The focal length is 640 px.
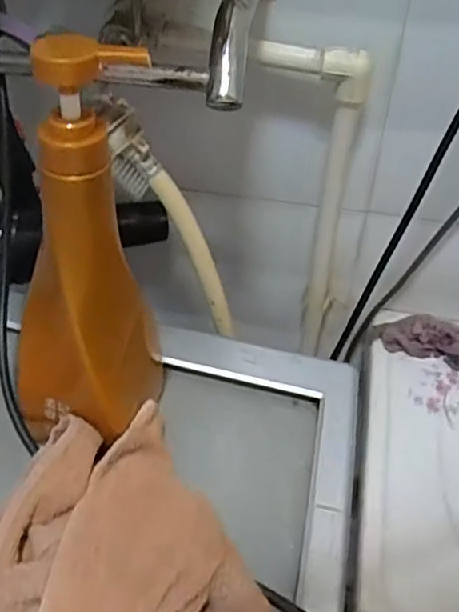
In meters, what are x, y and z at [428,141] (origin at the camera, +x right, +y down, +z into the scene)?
(0.184, -0.153, 0.588)

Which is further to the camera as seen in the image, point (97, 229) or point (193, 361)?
point (193, 361)

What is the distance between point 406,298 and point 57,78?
1.891 feet

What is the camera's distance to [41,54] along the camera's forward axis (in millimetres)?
276

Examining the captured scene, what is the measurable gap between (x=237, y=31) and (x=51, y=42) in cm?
17.2

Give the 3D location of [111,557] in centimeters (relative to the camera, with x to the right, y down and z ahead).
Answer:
(-6.3, 13.2, 34.7)

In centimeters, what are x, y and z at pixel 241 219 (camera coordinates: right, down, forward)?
(1.3, -10.1, 73.2)

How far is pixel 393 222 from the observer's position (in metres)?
0.697

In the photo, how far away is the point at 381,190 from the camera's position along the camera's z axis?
2.174 feet

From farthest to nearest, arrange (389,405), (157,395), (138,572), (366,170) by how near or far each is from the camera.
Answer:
1. (389,405)
2. (366,170)
3. (157,395)
4. (138,572)

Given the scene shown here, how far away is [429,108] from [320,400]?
277 millimetres

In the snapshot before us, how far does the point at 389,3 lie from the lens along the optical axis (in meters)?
0.674

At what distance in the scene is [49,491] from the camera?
1.269 feet

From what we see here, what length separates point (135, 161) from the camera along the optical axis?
0.504 meters

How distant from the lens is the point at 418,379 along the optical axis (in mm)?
722

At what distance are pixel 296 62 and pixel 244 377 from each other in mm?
271

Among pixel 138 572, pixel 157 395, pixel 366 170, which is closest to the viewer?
pixel 138 572

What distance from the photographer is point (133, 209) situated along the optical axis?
2.305 ft

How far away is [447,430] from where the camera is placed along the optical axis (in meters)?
0.679

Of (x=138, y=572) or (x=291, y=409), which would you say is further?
(x=291, y=409)

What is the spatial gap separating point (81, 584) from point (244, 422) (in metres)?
0.205

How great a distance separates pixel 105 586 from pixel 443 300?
1.805 feet

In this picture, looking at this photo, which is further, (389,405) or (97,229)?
(389,405)
